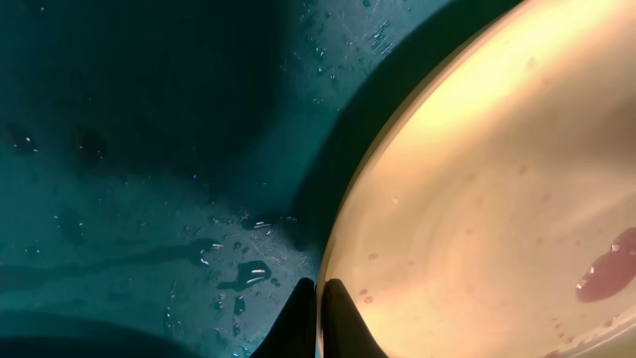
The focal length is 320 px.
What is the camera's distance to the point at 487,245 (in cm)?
11.2

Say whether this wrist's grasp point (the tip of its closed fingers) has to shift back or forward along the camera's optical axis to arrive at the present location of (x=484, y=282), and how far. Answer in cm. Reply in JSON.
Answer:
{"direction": "forward", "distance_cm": 2.4}

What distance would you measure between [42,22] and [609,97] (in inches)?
5.86

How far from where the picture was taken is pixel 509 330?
135 millimetres

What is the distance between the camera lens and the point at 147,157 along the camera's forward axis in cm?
8.5

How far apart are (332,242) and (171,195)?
0.165ft

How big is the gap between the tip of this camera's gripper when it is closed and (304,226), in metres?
0.02

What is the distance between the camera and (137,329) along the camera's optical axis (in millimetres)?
111

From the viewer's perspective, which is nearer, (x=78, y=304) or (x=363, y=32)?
(x=363, y=32)

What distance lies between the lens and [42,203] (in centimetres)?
8.6

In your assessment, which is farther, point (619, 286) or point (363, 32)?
point (619, 286)

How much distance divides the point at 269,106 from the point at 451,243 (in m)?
0.07

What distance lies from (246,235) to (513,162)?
0.09m

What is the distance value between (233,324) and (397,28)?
0.361 ft

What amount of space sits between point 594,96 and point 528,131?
2.2 centimetres

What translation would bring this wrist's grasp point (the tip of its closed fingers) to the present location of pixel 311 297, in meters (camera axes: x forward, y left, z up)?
(-0.016, 0.001, 0.005)

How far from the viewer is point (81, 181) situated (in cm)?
8.5

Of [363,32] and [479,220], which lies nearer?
[363,32]

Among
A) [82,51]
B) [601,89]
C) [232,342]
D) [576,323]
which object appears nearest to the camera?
[82,51]

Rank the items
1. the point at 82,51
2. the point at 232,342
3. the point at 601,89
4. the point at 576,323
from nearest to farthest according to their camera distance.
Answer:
the point at 82,51
the point at 601,89
the point at 232,342
the point at 576,323

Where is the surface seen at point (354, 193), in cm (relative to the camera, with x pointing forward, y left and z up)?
(9.7, -1.0, -0.4)

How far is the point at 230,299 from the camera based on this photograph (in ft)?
0.37

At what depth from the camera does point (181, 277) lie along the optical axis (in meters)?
0.10

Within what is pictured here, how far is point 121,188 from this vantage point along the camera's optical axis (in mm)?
87

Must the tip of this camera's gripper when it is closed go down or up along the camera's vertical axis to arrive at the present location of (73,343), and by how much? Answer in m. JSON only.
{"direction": "down", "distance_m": 0.023}

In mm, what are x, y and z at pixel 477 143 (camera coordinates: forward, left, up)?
(94, -46, 11)

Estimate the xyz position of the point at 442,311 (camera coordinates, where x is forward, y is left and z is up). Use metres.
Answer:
(0.123, -0.047, -0.051)
